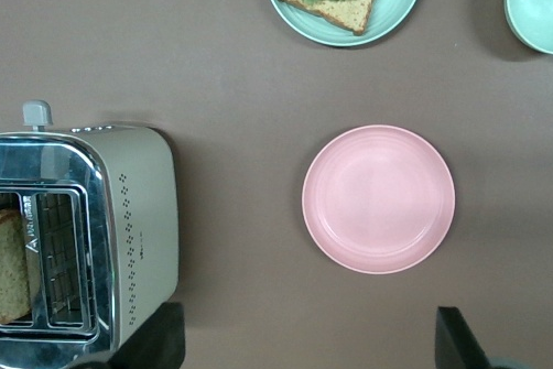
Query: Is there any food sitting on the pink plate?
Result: No, the pink plate is empty.
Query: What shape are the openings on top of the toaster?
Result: Long rectangles
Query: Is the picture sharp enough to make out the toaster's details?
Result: Yes, the toaster is clear enough to see details such as the small dotted pattern on its side.
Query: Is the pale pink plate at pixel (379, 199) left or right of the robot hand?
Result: right
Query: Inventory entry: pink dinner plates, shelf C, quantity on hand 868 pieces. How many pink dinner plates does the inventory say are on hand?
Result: The inventory lists 868 pieces on hand.
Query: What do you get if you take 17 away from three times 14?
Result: Three times 14 is 42, and taking away 17 leaves 25.
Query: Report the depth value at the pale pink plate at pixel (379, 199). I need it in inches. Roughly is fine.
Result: 23 inches
